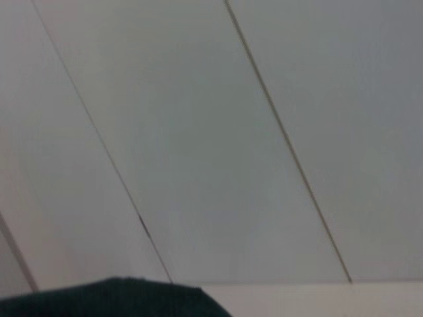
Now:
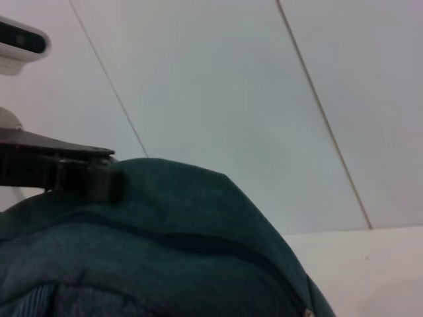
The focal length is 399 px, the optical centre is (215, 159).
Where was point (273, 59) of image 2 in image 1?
[252, 116]
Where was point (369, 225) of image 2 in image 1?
[348, 278]
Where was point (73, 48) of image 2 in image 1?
[59, 94]
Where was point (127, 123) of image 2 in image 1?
[112, 168]
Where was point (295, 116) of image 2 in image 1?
[273, 171]
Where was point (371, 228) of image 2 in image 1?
[350, 281]
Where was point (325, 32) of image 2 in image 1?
[300, 94]
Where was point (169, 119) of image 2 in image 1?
[152, 166]
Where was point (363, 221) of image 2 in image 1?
[342, 276]
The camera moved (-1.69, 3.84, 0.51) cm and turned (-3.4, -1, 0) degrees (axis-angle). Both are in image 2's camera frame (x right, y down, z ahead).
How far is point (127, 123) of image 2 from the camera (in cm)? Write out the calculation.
Same point in image 1: (112, 168)
Lens distortion: small
Corrected for the turn = (112, 168) rotated by (3.4, 1, 0) degrees = (119, 144)
Shift in y = 144 - 123 = 21 px
Pixels from centre = 144 - 159 = -15 px
Depth = (focal length * move down - pixels from centre * move ahead) / shift = (399 * 3.84 - (-15) * 0.51) / 21 = (1532.16 - (-7.65)) / 21 = 1539.81 / 21 = 73.3 cm
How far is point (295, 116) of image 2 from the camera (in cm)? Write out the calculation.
Same point in image 1: (273, 171)
Lens distortion: small
Corrected for the turn = (273, 171) rotated by (3.4, 1, 0) degrees = (280, 147)
Shift in y = 147 - 116 = 31 px
Pixels from centre = 147 - 159 = -12 px
Depth = (focal length * move down - pixels from centre * move ahead) / shift = (399 * 3.84 - (-12) * 0.51) / 31 = (1532.16 - (-6.12)) / 31 = 1538.28 / 31 = 49.6 cm
